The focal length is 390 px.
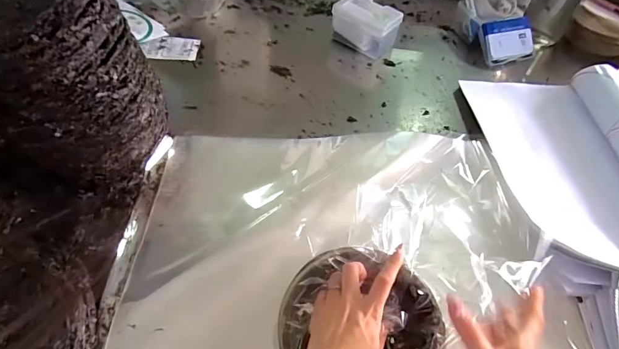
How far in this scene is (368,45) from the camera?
82.1cm

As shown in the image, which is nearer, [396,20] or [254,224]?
[254,224]

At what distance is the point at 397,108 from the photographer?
2.414 ft

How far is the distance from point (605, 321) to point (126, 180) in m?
0.673

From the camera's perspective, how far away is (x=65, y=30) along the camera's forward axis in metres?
0.390

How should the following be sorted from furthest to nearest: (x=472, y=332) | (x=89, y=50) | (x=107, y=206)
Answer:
(x=107, y=206) → (x=89, y=50) → (x=472, y=332)

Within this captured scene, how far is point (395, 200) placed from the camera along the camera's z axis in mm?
512

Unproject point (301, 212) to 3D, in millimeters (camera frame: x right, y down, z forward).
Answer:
(-10, 53, 543)

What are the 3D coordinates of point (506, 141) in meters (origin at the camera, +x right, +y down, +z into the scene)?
(0.352, -0.059, 0.682)

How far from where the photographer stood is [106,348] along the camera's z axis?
42.4 cm

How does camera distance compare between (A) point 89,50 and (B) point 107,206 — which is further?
(B) point 107,206

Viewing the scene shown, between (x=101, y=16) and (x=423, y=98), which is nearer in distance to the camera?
(x=101, y=16)

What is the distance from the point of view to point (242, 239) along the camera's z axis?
51.5cm

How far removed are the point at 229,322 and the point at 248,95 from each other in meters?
0.413

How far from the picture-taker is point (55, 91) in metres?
0.419

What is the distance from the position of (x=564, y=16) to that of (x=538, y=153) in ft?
1.434

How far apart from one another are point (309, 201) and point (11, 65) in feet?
1.174

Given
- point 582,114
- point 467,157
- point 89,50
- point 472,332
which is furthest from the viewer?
point 582,114

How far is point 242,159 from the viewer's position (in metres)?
0.656

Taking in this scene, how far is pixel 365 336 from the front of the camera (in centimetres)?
38.6

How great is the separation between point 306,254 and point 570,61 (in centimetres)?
86.3

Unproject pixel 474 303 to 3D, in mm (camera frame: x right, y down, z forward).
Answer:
(194, 151, 444)

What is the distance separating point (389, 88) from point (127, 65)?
1.555ft
